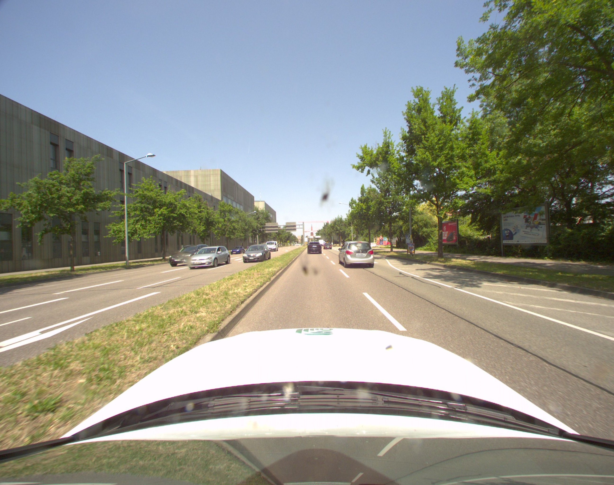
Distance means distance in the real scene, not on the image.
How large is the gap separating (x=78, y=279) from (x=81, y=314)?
11659mm

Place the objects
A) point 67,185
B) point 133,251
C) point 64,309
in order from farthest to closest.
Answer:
point 133,251 → point 67,185 → point 64,309

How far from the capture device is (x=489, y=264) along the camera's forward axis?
12409 millimetres

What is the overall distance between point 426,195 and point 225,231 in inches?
1500

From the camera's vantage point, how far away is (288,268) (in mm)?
13584

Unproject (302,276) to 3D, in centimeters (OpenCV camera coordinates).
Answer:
(-40, 159, 1037)

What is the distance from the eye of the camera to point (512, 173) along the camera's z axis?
10.7 meters

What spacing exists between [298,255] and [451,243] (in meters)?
18.0

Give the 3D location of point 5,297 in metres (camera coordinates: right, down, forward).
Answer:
(-11.00, 2.00, 8.25)

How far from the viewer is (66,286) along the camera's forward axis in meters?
10.4

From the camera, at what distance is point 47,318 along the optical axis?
16.4 ft

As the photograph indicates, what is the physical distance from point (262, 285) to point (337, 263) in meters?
9.25

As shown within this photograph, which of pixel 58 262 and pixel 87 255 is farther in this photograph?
pixel 87 255

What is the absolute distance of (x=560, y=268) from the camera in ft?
32.8

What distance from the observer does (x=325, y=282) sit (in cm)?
857

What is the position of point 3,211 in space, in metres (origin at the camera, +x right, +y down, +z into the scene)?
(-23.80, -2.25, 17.75)

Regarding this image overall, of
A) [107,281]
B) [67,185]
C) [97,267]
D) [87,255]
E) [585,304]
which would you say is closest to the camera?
[585,304]

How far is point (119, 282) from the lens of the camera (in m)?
10.5

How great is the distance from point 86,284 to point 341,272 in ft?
39.1

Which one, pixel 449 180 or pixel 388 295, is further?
pixel 449 180

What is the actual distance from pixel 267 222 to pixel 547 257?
70933mm

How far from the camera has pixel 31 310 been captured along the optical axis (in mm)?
5922

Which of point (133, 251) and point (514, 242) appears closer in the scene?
point (514, 242)
